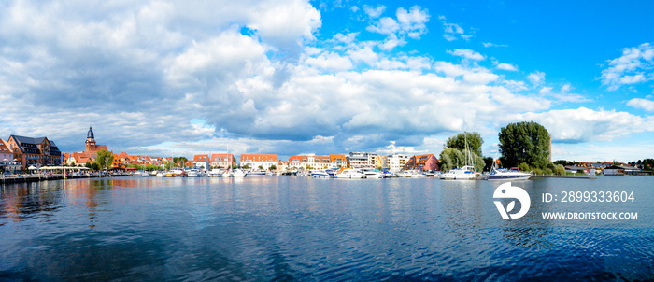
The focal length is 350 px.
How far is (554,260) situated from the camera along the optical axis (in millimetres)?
12742

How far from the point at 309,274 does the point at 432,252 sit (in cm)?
531

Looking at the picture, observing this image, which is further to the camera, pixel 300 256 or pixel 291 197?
pixel 291 197

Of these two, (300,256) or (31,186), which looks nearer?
(300,256)

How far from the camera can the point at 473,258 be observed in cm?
1291

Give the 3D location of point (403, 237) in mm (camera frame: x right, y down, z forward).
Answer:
(3507, 4454, 16125)

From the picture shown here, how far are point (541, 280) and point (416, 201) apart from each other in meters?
21.5

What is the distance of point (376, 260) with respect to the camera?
12.4m

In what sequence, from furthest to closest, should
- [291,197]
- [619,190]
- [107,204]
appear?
[619,190] > [291,197] > [107,204]

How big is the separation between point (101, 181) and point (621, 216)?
8682 cm

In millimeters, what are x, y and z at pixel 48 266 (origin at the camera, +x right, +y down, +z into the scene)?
(-9428, 4248, 11836)

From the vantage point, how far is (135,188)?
53.0m

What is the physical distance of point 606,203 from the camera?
29.5 m

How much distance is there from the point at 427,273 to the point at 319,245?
4.92 metres

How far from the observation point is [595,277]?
1109 cm

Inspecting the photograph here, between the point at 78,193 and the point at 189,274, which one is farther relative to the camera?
the point at 78,193

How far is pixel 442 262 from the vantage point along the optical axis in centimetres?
1229

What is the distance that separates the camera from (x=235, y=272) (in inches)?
443

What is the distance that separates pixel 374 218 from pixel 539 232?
8.86 metres

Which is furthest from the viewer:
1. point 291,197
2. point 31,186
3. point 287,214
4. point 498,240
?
point 31,186

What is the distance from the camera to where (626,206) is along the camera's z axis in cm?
2722

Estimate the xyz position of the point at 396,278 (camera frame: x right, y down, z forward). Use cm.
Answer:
(211, 418, 1062)

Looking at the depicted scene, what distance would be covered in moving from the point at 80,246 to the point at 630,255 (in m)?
21.8
